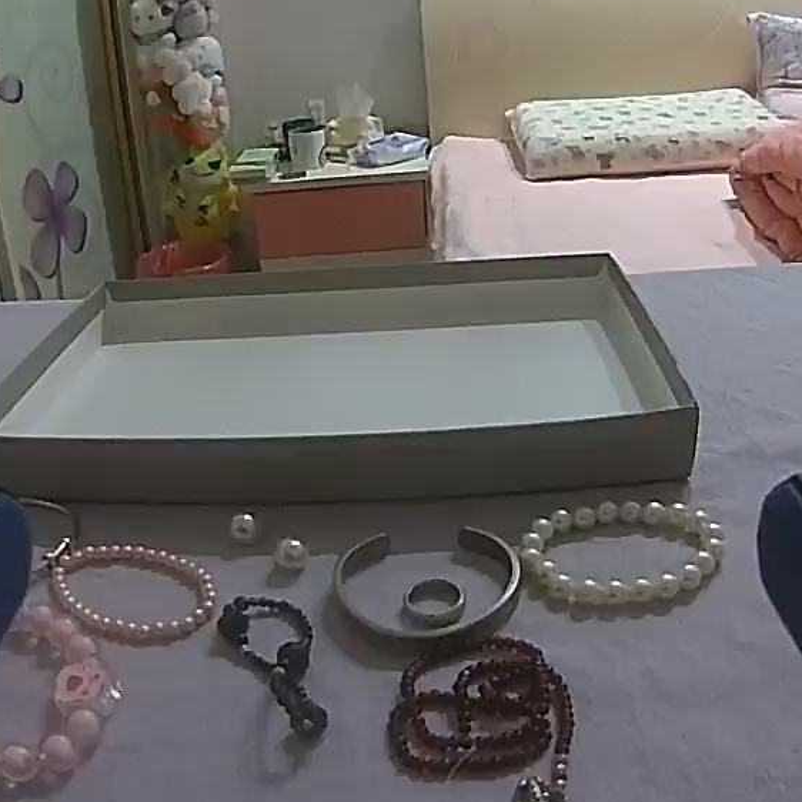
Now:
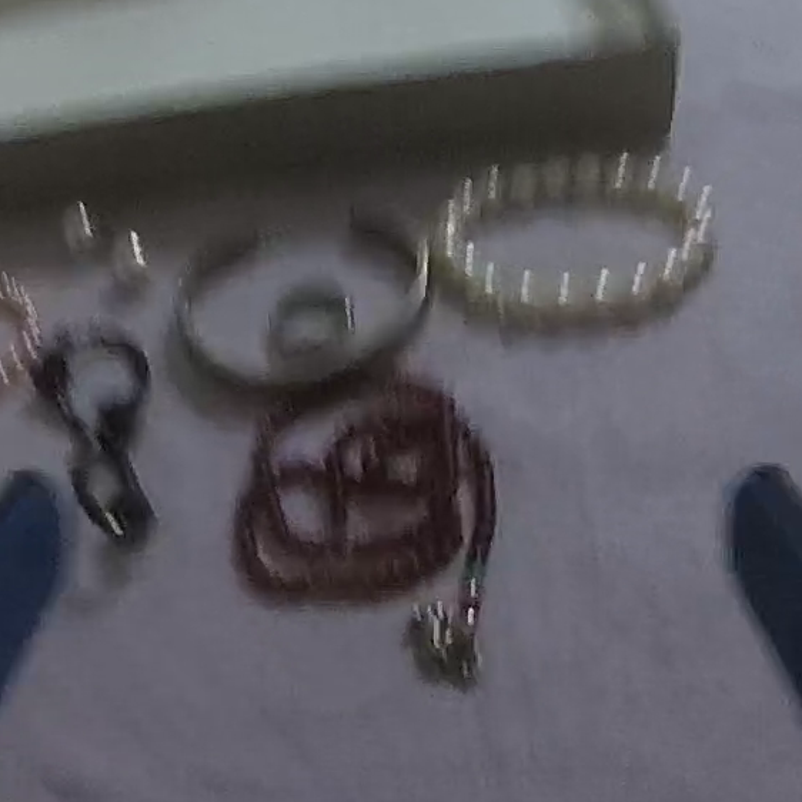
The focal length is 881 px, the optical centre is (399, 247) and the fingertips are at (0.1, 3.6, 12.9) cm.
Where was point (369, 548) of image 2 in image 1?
[488, 744]
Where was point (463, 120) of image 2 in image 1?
[540, 468]
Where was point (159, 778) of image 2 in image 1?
out of view
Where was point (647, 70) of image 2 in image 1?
[674, 433]
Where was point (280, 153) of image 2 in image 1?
[403, 483]
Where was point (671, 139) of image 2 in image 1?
[691, 485]
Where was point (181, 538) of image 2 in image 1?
[347, 738]
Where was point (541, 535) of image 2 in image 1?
[606, 737]
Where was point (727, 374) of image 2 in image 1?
[737, 640]
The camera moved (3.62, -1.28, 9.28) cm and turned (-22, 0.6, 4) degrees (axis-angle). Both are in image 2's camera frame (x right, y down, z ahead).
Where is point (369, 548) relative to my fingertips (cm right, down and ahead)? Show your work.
Same point in image 1: (488, 744)
Lens distortion: too large to triangulate
Depth ≈ 17.2 cm
Right of the camera ≈ -0.6 cm
Down from the camera ≈ 6.1 cm
Offset = (right, down, depth) - fingertips = (-0.6, 6.1, 17.2) - (0.1, 3.6, 12.9) = (-0.7, 2.5, 4.3) cm
Between the fingers? no
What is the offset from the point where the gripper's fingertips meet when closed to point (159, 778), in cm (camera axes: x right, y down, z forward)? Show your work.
Same point in image 1: out of view, so can't triangulate
Depth ≈ 13.7 cm
Right of the camera ≈ -4.5 cm
Down from the camera ≈ 9.8 cm
Offset = (right, down, depth) - fingertips = (-4.5, 9.8, 13.7) - (0.1, 3.6, 12.9) = (-4.6, 6.2, 0.8) cm
Between the fingers? no
